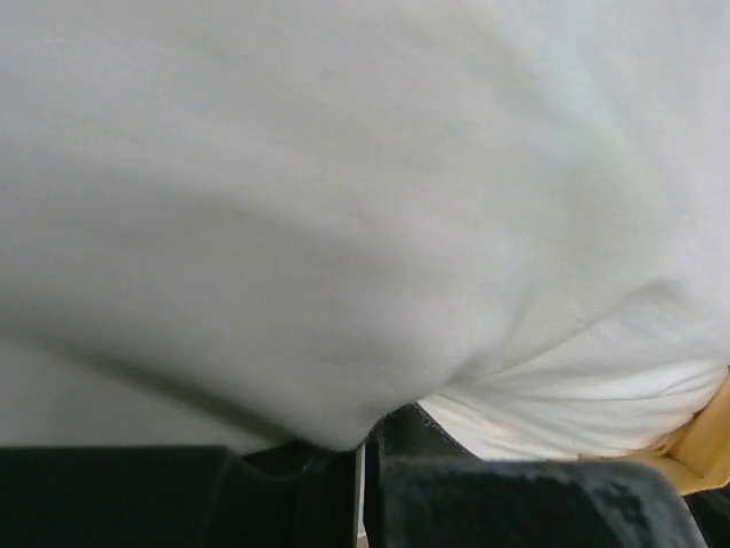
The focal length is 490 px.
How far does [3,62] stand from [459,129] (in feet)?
0.271

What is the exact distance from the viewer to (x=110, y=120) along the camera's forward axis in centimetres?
8.7

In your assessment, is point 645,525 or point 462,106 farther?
point 462,106

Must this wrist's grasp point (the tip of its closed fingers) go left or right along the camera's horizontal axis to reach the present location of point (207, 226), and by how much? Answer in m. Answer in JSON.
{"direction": "left", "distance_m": 0.029}

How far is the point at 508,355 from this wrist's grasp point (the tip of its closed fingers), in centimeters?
4.5

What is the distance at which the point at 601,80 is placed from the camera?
11.6 centimetres

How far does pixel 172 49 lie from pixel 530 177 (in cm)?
7.9

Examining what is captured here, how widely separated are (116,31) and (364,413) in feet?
0.264

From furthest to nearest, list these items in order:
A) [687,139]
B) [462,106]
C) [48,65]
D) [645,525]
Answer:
[687,139] → [462,106] → [48,65] → [645,525]

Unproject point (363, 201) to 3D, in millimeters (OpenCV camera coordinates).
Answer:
(0, -15, 101)

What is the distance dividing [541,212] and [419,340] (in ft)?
0.145

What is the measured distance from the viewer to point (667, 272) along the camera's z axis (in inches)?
5.23

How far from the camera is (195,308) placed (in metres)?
0.091

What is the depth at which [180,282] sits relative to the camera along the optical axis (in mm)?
90

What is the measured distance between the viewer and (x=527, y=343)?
0.405 feet

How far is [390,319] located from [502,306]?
0.102ft

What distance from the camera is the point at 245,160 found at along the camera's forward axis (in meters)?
0.093

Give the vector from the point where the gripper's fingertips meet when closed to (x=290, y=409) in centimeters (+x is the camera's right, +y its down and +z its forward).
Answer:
(-1.5, 0.0, -5.2)

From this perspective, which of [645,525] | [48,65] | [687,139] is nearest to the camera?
[645,525]

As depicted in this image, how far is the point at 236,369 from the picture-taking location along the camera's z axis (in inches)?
3.68

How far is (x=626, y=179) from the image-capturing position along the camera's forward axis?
0.122 metres

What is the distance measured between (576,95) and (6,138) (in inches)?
4.52

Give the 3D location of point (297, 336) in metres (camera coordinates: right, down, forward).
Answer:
(-0.013, 0.012, 0.097)

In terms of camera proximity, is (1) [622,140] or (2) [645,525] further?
(1) [622,140]

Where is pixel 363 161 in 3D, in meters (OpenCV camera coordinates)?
(0.000, -0.023, 0.100)
